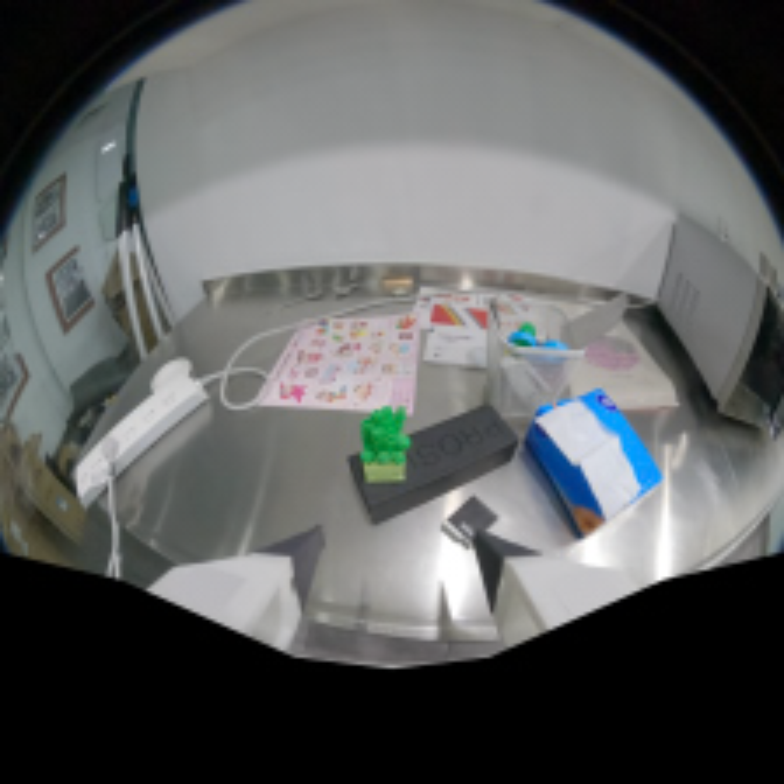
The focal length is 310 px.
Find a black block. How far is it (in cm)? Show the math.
Pixel: (446, 456)
Endpoints: (424, 428), (446, 487)
Size in pixels = sqrt((446 - 424)**2 + (487 - 428)**2) = 63 px
Physical size ~ 6.0 cm
Distance from the camera = focal length * physical size / size in pixels = 310 * 6.0 / 63 = 29.5 cm
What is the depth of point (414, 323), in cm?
49.0
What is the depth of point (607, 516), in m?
0.192
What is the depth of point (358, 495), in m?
0.285
